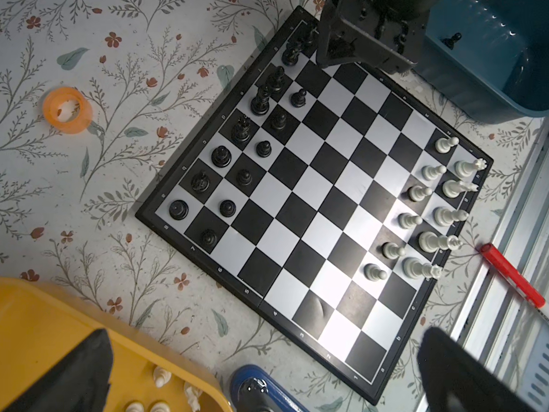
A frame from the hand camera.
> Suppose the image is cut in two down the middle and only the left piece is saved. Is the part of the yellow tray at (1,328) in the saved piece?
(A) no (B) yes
B
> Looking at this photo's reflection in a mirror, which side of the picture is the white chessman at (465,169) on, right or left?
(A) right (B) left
B
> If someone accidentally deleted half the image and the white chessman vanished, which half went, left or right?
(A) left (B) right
B
